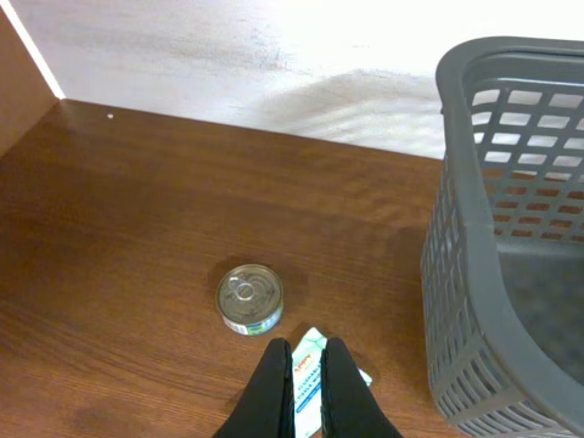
Input: Does the small tin can measure less than 100 mm from side to side? Answer yes or no.
Output: Yes.
Input: Determine the distance from the small tin can at (251, 293) to the mint wipes pack at (307, 353). Use mm. No need to be exact.
Output: 92 mm.
